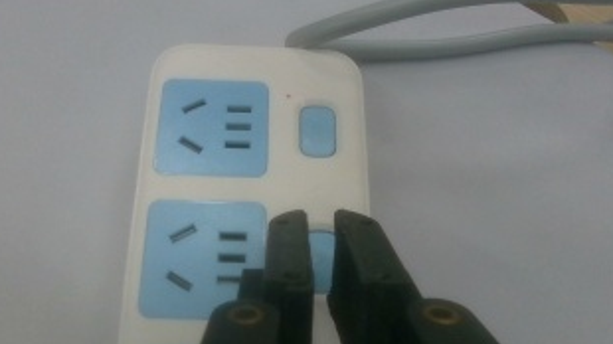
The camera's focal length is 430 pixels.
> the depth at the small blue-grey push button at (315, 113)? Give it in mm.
Approx. 139 millimeters
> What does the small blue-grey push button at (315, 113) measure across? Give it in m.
Approx. 0.011 meters
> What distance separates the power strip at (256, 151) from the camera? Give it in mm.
Approx. 133 millimeters
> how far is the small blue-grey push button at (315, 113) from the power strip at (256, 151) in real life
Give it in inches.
Approx. 0.9 inches
